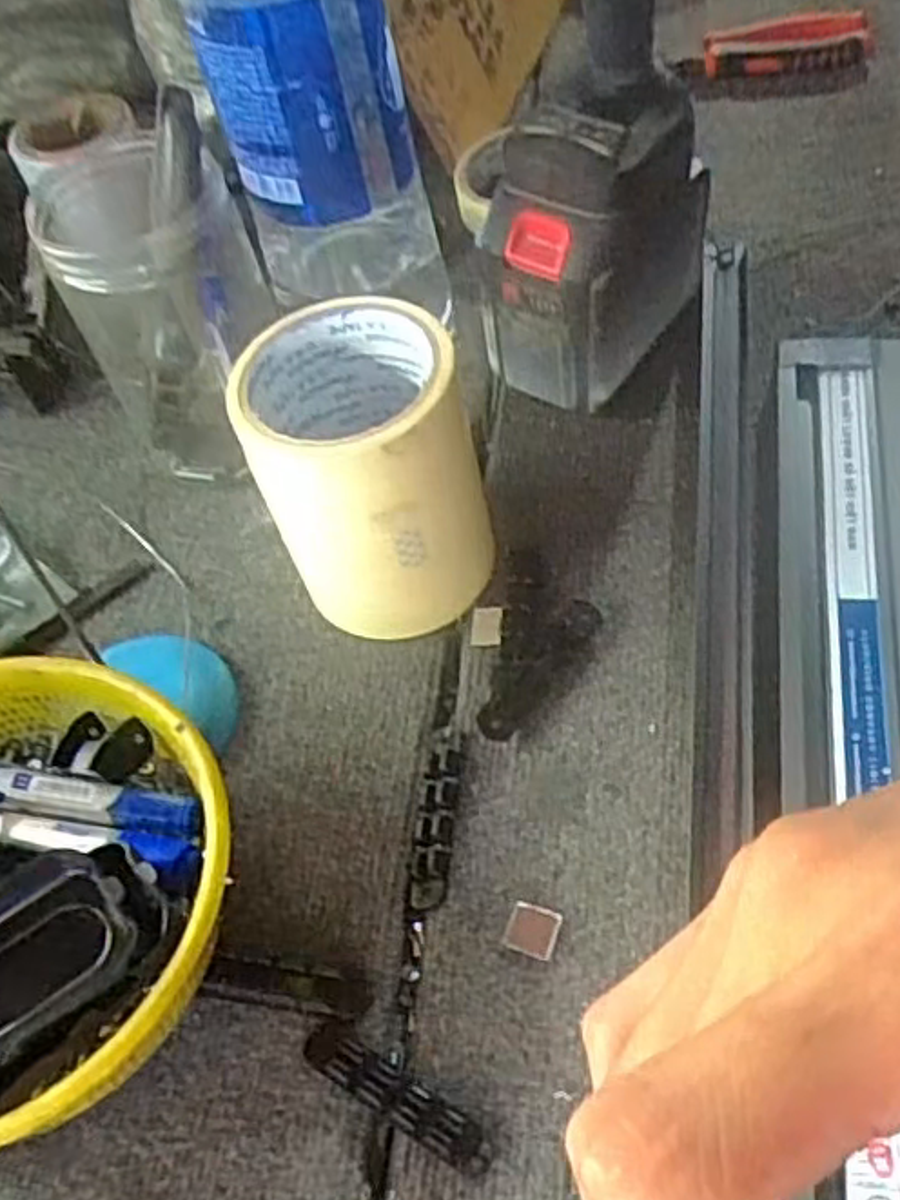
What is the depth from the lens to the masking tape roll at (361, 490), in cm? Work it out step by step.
Edge pixels: (327, 301), (398, 643)
Actual size parallel to the image plane: about 15.6 cm
Size in pixels = sqrt((398 - 327)^2 + (643 - 301)^2) = 349 px
Focal length: about 1060 px
Distance = focal length * actual size / size in pixels = 1060 * 15.6 / 349 = 47.4 cm
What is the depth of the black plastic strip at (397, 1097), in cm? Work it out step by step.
Edge pixels: (308, 1032), (489, 1165)
Actual size parallel to the image plane: about 8.3 cm
Size in pixels = sqrt((489 - 308)^2 + (1165 - 1032)^2) = 225 px
Distance = focal length * actual size / size in pixels = 1060 * 8.3 / 225 = 39.1 cm
